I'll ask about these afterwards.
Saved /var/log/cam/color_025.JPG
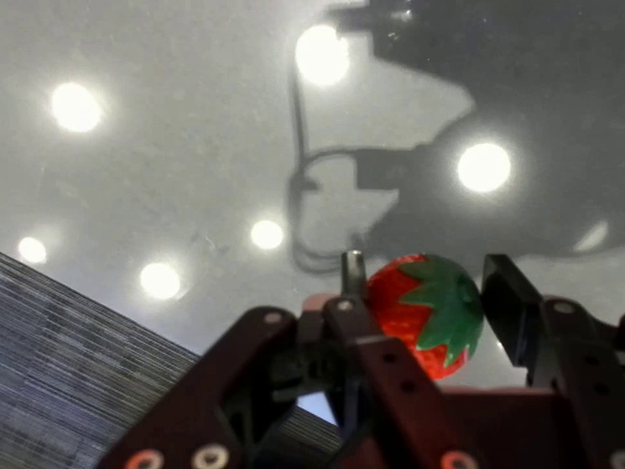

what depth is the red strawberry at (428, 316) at Roughly 0.149 m.
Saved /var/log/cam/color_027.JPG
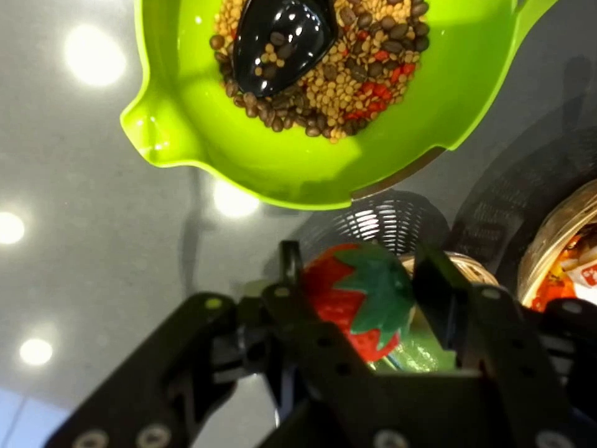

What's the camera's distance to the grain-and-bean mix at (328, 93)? Roughly 0.299 m.
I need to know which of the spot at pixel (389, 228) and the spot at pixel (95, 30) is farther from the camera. The spot at pixel (389, 228).
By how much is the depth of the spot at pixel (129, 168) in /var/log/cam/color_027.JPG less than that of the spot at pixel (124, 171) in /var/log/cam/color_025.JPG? 0.074 m.
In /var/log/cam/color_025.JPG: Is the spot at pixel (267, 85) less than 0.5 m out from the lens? Yes.
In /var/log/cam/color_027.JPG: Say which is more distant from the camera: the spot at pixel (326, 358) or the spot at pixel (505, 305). The spot at pixel (505, 305).
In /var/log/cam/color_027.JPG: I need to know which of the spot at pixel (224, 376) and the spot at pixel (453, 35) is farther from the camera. The spot at pixel (453, 35).
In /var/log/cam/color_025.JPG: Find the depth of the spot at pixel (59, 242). Roughly 0.437 m.
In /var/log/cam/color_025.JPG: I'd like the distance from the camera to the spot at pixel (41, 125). Roughly 0.384 m.
